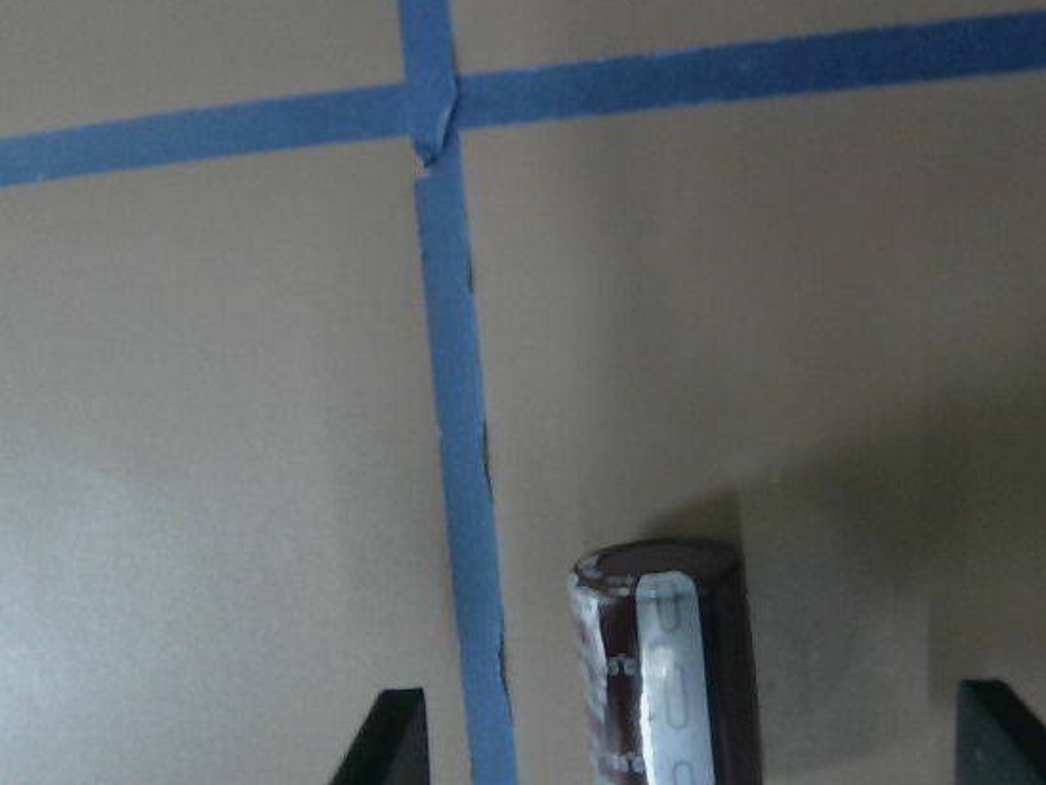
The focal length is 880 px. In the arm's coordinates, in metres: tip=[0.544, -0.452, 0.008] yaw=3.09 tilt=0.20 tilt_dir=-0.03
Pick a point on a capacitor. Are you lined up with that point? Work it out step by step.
Capacitor: pixel (659, 606)
Going straight down, the gripper lands at: (684, 707)
Gap right in the image ≈ -0.001 m
Gap up in the image ≈ 0.025 m
Image right, in the arm's axes = (cos(yaw), sin(yaw)) = (cos(3.09), sin(3.09)) = (-0.999, 0.052)
Image up, in the arm's axes = (-sin(yaw), cos(yaw)) = (-0.052, -0.999)
Move = gap right × image right + gap up × image up = -0.001 × (-0.999, 0.052) + 0.025 × (-0.052, -0.999) = (0.000, -0.025) m
New position = tip + move = (0.544, -0.452) + (0.000, -0.025) = (0.544, -0.477) m
Distance to move = √(0.000² + (-0.025)²) = 0.025 m
Lined up (within 0.02 m)? 0.025 ≥ 0.02, so no
